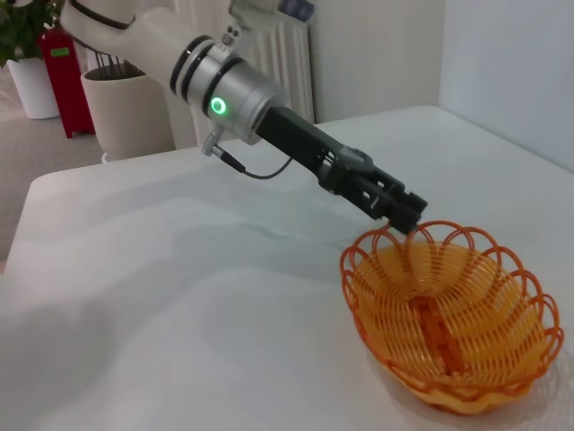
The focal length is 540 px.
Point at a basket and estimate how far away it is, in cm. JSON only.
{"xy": [453, 316], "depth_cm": 38.8}
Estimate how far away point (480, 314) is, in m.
0.383
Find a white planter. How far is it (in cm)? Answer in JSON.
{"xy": [29, 72], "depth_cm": 334.5}
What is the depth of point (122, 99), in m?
2.104
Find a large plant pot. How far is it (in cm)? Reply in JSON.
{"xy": [128, 109], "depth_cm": 212.9}
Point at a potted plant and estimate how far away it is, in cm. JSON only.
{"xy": [24, 22], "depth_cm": 305.1}
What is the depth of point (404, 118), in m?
0.811
